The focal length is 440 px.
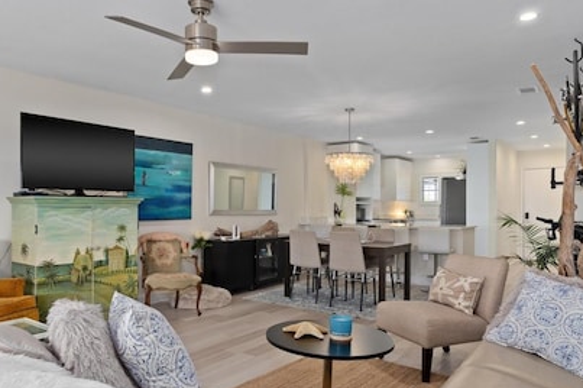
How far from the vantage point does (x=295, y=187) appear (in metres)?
8.09

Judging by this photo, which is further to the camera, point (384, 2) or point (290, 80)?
point (290, 80)

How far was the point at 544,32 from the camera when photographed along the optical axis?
3.31m

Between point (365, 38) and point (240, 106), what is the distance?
254 cm

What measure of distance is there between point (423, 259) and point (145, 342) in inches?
248

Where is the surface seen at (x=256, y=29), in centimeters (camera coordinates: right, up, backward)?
(-25, 115, -317)

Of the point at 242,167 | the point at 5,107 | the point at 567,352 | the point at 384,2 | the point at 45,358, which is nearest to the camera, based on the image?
the point at 45,358

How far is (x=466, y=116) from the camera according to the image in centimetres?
615

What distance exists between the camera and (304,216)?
824cm

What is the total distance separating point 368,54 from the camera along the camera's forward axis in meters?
3.71

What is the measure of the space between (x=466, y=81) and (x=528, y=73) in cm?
53

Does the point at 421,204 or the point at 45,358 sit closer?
the point at 45,358

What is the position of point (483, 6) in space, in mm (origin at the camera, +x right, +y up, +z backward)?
(1191, 1161, -2890)

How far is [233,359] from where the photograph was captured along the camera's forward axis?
3.51 metres

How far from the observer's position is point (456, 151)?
9.76 metres

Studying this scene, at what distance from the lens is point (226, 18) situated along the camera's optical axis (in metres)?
2.96

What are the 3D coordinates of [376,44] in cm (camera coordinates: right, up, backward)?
(64, 114, -349)

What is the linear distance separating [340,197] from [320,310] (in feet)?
14.2

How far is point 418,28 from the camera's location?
320cm

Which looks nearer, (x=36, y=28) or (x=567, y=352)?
(x=567, y=352)

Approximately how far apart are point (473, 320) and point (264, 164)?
4.65 meters

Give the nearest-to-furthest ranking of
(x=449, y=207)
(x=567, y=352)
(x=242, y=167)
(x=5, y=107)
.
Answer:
(x=567, y=352)
(x=5, y=107)
(x=242, y=167)
(x=449, y=207)

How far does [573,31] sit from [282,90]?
2.59 m
